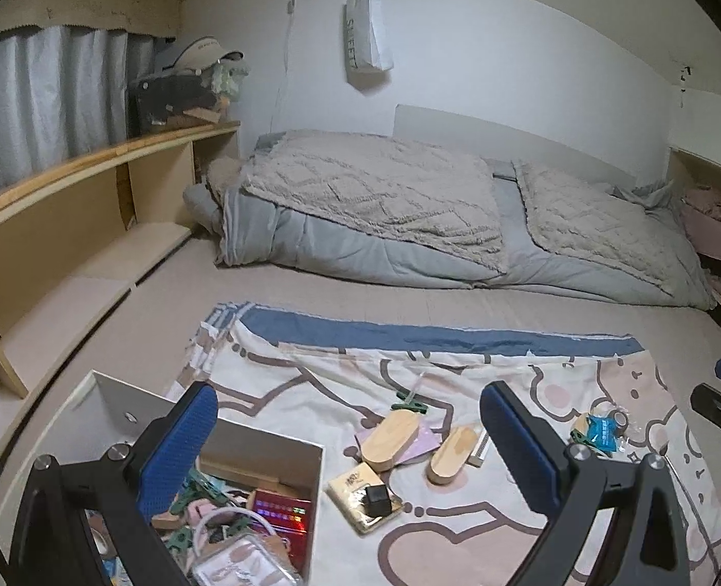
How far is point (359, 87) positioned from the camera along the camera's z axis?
0.930 m

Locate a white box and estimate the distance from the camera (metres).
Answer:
(267, 444), 0.261 metres

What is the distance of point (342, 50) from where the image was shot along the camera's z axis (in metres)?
0.855

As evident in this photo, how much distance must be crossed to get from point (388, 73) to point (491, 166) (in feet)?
1.597

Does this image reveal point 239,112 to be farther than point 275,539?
Yes

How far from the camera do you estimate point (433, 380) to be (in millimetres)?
463

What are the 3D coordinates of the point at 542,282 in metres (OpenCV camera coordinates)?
(0.518, -0.030, 0.788)

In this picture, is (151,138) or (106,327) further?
(151,138)

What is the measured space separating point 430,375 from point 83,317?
2.116 ft

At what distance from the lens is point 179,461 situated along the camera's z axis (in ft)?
0.245

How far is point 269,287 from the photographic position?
2.201 feet

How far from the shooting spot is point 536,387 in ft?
1.507

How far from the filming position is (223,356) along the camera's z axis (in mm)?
434

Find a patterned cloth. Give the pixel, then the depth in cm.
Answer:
(452, 549), 25.1 cm

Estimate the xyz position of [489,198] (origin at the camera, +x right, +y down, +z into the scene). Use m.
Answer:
(0.374, -0.271, 0.829)

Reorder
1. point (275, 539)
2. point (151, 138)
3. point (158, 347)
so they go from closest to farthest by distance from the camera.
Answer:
point (275, 539) → point (158, 347) → point (151, 138)

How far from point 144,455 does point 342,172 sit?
777 millimetres

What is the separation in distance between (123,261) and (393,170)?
0.763 metres

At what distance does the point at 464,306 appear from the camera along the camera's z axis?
70.4cm
